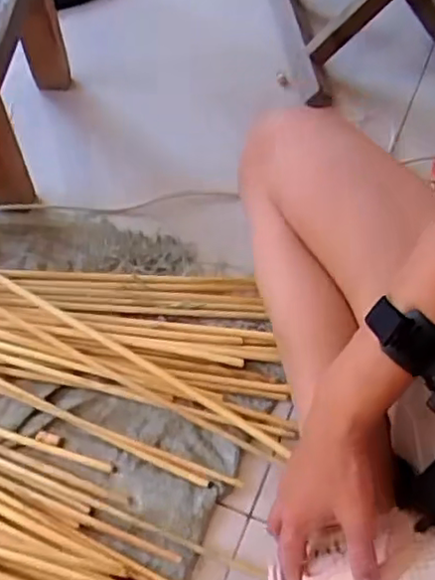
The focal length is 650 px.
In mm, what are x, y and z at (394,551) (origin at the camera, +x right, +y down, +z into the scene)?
(135, 199, 486)

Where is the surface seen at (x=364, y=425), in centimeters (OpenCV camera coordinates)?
(10.1, 9.3, 43.8)

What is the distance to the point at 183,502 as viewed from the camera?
0.570 m

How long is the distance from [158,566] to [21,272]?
321 mm

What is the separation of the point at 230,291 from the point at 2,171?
0.867 feet

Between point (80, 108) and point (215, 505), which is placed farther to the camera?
point (80, 108)

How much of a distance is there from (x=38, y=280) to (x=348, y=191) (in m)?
0.329

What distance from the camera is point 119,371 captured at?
2.064 ft

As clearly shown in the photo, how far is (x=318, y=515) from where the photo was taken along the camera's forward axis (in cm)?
45.8

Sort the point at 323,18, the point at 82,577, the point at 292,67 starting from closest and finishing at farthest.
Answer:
the point at 82,577
the point at 292,67
the point at 323,18

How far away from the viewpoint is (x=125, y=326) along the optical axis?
657mm

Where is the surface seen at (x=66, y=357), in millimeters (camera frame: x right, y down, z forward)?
(-145, 65, 636)

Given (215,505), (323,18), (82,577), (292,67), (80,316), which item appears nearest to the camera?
(82,577)

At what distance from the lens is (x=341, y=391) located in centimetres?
44.9

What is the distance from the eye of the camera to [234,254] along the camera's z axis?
28.19 inches

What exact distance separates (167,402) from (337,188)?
0.252 metres

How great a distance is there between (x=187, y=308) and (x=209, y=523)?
214mm

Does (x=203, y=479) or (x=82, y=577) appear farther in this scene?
(x=203, y=479)

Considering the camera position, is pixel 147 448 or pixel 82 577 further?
pixel 147 448

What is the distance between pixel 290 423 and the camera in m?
0.608

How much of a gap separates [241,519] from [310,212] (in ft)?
0.909

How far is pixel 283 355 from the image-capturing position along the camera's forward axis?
629 millimetres

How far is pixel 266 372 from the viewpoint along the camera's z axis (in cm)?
63.7
